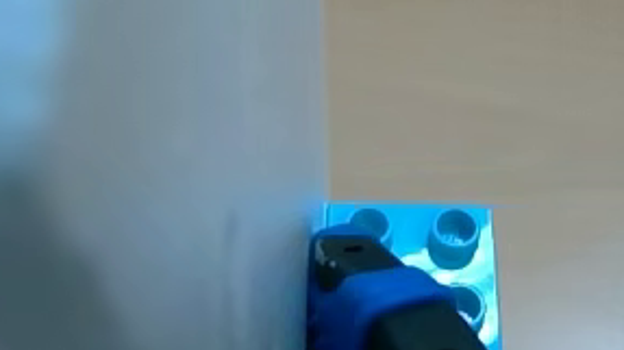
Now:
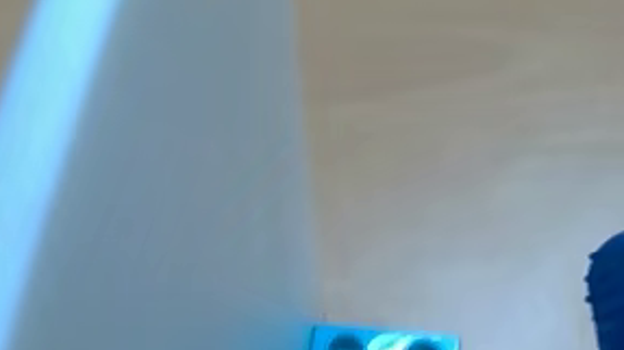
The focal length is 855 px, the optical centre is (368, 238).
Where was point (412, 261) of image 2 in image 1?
out of view
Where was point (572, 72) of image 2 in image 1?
out of view
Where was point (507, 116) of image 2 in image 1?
out of view
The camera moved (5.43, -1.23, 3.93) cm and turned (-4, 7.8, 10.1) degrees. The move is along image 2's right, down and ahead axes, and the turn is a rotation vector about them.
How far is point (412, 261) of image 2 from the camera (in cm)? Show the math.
Same point in image 1: out of view, so can't triangulate
Depth ≈ 23.4 cm
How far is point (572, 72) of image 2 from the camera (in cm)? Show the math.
Same point in image 1: out of view, so can't triangulate
Depth ≈ 26.9 cm
